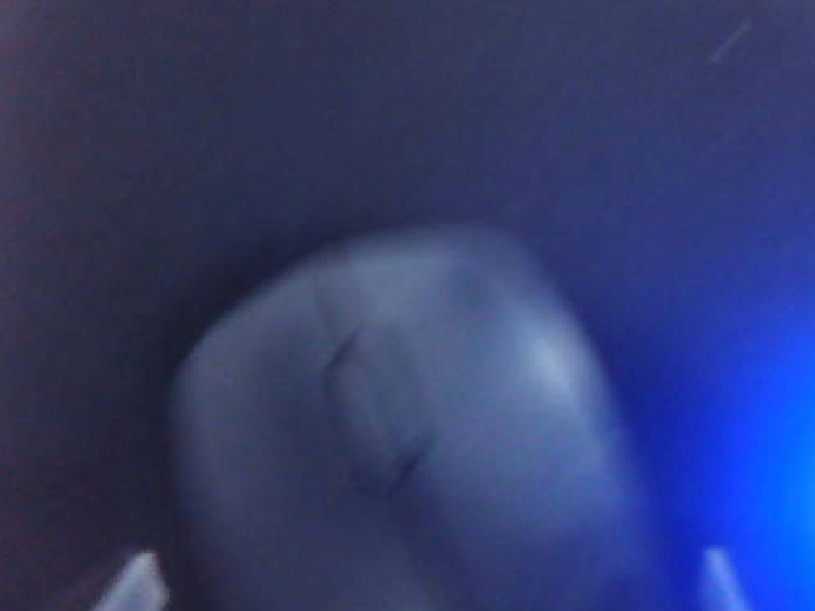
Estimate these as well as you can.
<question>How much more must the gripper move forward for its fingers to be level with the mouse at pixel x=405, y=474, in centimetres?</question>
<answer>1.2 centimetres ahead.</answer>
